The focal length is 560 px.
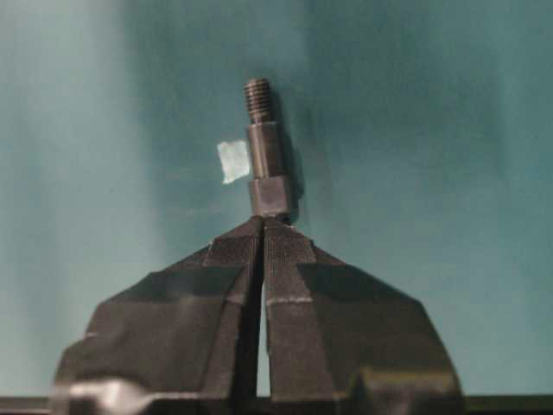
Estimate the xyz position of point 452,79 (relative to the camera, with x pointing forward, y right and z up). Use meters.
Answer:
(0.238, 0.077, 0.058)

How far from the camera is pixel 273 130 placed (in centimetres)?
23.3

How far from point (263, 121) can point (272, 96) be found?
1.5 centimetres

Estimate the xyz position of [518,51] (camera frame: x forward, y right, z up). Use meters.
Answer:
(0.236, 0.104, 0.070)

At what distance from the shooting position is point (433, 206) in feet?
0.812

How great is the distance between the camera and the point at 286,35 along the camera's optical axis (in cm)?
23.7

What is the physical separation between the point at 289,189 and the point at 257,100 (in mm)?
39

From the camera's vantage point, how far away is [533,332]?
0.257 metres

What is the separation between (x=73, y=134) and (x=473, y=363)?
0.209 meters

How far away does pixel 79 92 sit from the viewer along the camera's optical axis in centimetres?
24.2

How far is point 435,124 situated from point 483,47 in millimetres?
37

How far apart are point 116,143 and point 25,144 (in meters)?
0.039

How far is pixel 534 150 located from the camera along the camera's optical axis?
0.243m

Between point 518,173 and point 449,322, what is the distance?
7.3cm

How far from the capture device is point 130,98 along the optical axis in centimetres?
24.3

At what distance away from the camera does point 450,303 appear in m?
0.255

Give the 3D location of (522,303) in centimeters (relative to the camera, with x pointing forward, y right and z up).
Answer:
(25.4, 11.4, -4.0)

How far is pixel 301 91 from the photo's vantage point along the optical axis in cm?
24.1
